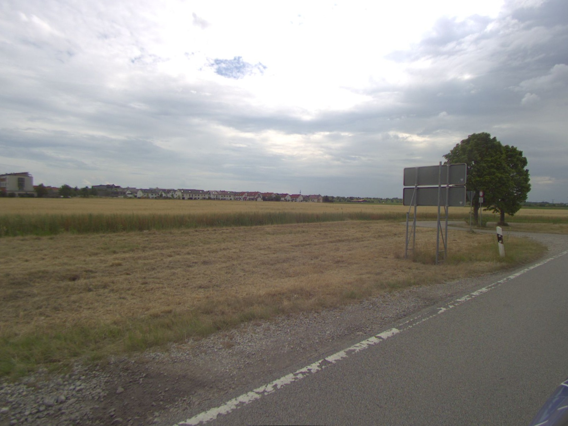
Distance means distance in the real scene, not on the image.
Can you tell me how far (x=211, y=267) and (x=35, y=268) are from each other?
3891 millimetres

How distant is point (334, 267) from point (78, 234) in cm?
1175

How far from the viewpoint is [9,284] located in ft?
21.7

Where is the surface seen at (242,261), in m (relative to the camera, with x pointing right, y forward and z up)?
(-1.19, 10.11, -1.34)

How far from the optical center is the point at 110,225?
1776 cm

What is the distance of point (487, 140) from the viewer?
105 ft

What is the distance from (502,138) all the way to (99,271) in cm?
3457

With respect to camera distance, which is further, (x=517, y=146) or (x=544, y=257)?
(x=517, y=146)

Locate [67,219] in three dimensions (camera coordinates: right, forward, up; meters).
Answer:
(-10.13, 16.64, -0.31)

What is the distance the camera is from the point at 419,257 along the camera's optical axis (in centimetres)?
1086

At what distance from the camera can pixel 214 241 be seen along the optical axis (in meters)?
14.0

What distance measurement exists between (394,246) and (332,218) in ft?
59.4

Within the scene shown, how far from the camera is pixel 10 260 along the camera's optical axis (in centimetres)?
932

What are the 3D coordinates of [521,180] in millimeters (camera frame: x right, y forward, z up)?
(23617, 34655, 3105)

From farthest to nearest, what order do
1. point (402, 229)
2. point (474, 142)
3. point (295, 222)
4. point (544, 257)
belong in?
1. point (474, 142)
2. point (295, 222)
3. point (402, 229)
4. point (544, 257)

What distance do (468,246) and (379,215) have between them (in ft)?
86.7

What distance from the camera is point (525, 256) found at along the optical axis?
34.2ft

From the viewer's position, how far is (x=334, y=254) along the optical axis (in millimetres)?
11900

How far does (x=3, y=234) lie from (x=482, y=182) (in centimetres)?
3458

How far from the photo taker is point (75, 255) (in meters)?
10.3

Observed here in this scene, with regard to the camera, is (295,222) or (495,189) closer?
(295,222)

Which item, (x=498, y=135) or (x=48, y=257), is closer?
(x=48, y=257)

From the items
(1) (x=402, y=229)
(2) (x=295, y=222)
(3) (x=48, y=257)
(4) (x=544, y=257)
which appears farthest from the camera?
(2) (x=295, y=222)
